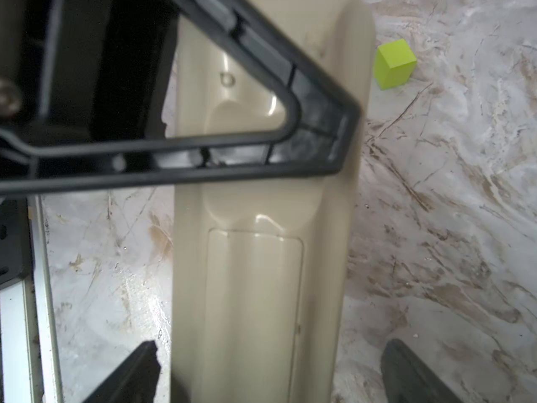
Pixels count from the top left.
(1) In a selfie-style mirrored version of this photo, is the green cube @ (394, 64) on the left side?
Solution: yes
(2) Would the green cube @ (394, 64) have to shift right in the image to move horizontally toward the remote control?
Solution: no
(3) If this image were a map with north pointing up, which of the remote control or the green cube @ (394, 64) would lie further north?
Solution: the green cube
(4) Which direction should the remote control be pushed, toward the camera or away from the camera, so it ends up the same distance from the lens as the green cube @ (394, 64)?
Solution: away from the camera
